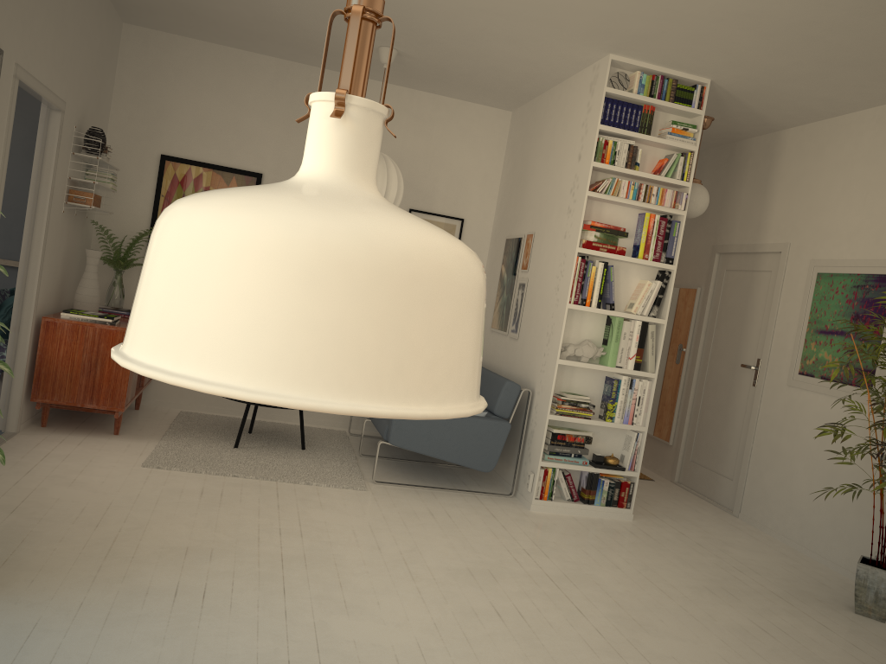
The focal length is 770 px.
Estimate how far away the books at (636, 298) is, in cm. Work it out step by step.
Opposite edges: (646, 280), (628, 313)
Real size ≈ 24.2 cm
Size in the image = √((646 - 628)² + (313 - 280)²) = 38 px
Depth = focal length · real size / size in the image = 770 · 24.2 / 38 = 490.4 cm
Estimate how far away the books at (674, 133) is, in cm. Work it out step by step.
Opposite edges: (658, 130), (694, 134)
Real size ≈ 23.1 cm
Size in the image = √((694 - 658)² + (134 - 130)²) = 36 px
Depth = focal length · real size / size in the image = 770 · 23.1 / 36 = 494.1 cm
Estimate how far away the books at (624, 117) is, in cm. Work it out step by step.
Opposite edges: (626, 102), (621, 128)
Real size ≈ 17.4 cm
Size in the image = √((626 - 621)² + (128 - 102)²) = 26 px
Depth = focal length · real size / size in the image = 770 · 17.4 / 26 = 515.3 cm
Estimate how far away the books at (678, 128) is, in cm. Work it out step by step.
Opposite edges: (663, 128), (697, 130)
Real size ≈ 22.3 cm
Size in the image = √((697 - 663)² + (130 - 128)²) = 34 px
Depth = focal length · real size / size in the image = 770 · 22.3 / 34 = 505.0 cm
